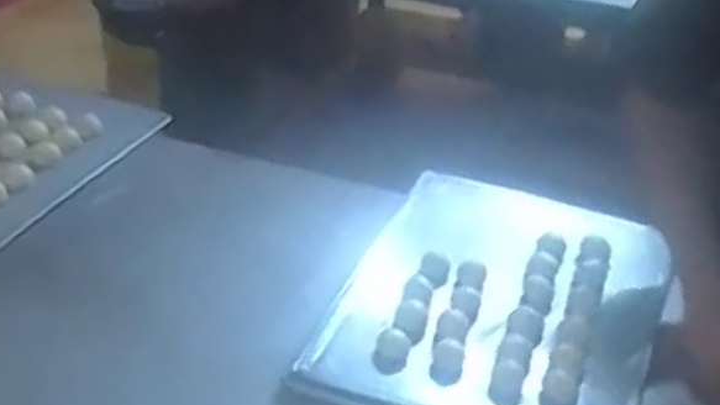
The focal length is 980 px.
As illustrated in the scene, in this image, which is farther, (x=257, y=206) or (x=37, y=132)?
(x=37, y=132)

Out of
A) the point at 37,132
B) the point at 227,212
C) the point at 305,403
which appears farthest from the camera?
the point at 37,132

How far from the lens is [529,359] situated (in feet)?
3.406

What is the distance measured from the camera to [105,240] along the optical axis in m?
1.228

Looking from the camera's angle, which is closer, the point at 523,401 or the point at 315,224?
the point at 523,401

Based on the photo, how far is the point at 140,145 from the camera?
1.413 m

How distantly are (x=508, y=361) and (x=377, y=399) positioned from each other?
15.0 centimetres

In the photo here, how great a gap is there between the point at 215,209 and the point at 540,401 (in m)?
0.493

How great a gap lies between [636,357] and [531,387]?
0.419 ft

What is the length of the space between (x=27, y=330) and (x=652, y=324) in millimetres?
712

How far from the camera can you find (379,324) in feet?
3.453

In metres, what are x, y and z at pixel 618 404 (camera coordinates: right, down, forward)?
(0.259, 0.203, 0.992)

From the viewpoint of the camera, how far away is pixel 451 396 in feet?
3.257

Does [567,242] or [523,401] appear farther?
[567,242]

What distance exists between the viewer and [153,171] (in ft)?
4.451

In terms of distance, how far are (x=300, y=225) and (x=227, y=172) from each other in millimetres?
175

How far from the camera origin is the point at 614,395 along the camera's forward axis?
100.0 cm

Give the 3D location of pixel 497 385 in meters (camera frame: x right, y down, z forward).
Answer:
(0.140, 0.188, 1.007)

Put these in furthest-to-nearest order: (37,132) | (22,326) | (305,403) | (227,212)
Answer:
(37,132), (227,212), (22,326), (305,403)

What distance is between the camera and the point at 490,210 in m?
1.264

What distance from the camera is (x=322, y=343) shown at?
1.038 m

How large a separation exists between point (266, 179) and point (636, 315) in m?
0.506

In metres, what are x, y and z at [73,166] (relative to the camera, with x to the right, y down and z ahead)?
(-0.387, -0.049, 1.310)
